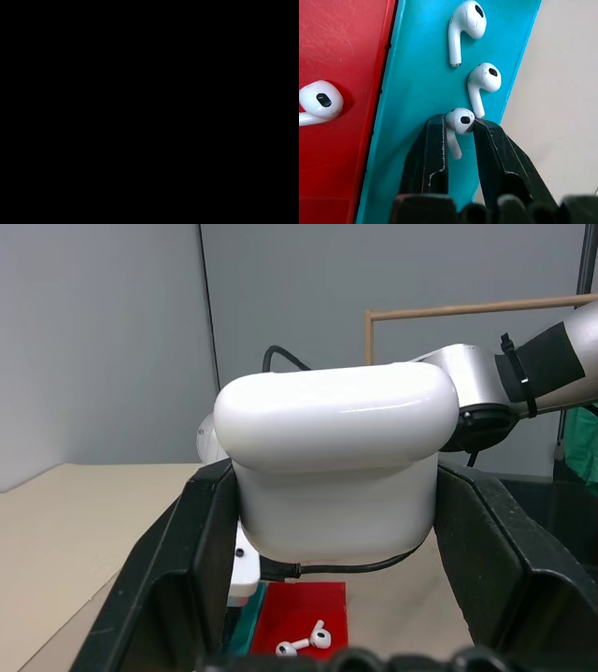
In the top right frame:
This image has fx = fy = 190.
<question>Need depth of point [519, 160] from the camera.</question>
<answer>Roughly 6.6 cm.</answer>
<question>In this picture, how far from the camera is the earbud at pixel [460, 120]?</question>
<answer>Roughly 9.2 cm.</answer>
<question>How far does the camera sit from the blue tray at pixel [420, 70]?</question>
<answer>Roughly 9.8 cm.</answer>
<question>i need the depth for point [449, 122]</question>
<answer>Roughly 9.3 cm.</answer>
